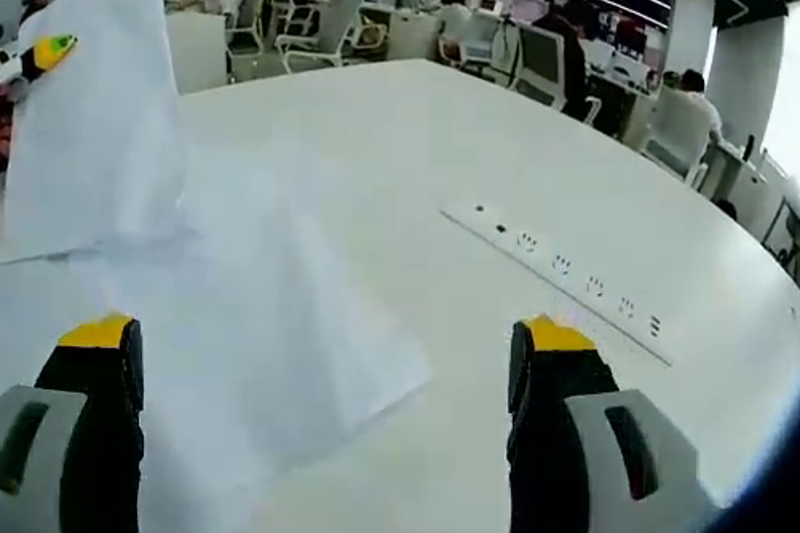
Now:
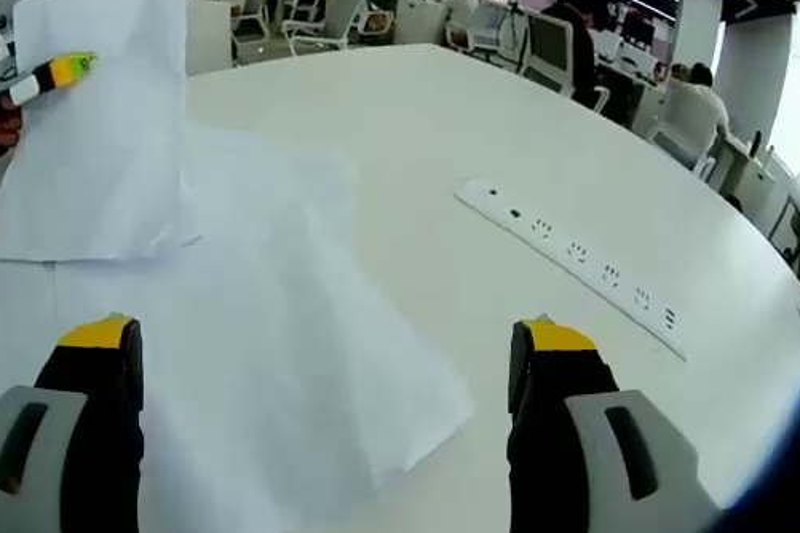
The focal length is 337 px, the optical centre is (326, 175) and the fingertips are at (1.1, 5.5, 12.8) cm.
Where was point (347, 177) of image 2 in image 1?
[334, 189]
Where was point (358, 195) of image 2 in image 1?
[348, 210]
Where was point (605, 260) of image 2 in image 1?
[590, 271]
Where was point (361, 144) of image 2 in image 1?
[353, 161]
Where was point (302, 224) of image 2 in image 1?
[288, 224]
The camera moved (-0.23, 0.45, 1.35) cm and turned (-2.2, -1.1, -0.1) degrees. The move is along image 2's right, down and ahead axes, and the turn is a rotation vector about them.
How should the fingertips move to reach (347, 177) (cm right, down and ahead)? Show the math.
Same point in image 1: (334, 189)
Lens distortion: small
With the camera's turn undone = (334, 189) rotated by (2.2, 1.1, 0.1) degrees = (340, 176)
Shift in x = 340 - 347 = -7 px, too small to triangulate
Estimated depth ≈ 30.9 cm
Right of the camera = (x - centre x) * depth / focal length = (347 - 326) * 30.9 / 337 = 1.9 cm
Down from the camera = (y - centre y) * depth / focal length = (177 - 175) * 30.9 / 337 = 0.2 cm
From the fingertips = (right, down, depth) - fingertips = (1.9, 0.2, 30.9) - (1.1, 5.5, 12.8) = (0.8, -5.3, 18.1) cm
Would closing now pinch that exact spot? no
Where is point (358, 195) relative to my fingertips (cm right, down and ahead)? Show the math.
Same point in image 1: (348, 210)
Lens distortion: small
With the camera's turn undone = (348, 210) rotated by (2.2, 1.1, 0.1) degrees = (354, 197)
Shift in x = 354 - 358 = -4 px, too small to triangulate
Estimated depth ≈ 28.8 cm
Right of the camera = (x - centre x) * depth / focal length = (358 - 326) * 28.8 / 337 = 2.7 cm
Down from the camera = (y - centre y) * depth / focal length = (195 - 175) * 28.8 / 337 = 1.7 cm
From the fingertips = (right, down, depth) - fingertips = (2.7, 1.7, 28.8) - (1.1, 5.5, 12.8) = (1.6, -3.8, 16.0) cm
Would closing now pinch that exact spot? no
